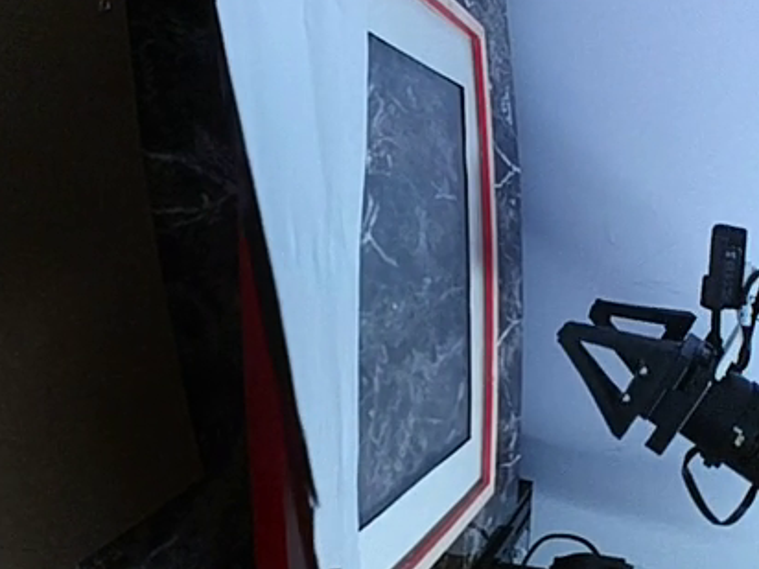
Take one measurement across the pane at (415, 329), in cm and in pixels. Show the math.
True size ≈ 31.2 cm
Edges: (414, 483), (418, 62)
Size in the image = √((418 - 414)² + (483 - 62)²) = 421 px
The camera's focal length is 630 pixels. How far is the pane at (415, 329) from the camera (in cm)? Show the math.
Distance = focal length · true size / size in the image = 630 · 31.2 / 421 = 46.7 cm
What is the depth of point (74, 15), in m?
0.196
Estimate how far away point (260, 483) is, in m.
0.279
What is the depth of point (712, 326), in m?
0.355
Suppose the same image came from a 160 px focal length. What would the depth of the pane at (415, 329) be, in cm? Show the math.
Distance = focal length · true size / size in the image = 160 · 31.2 / 421 = 11.9 cm
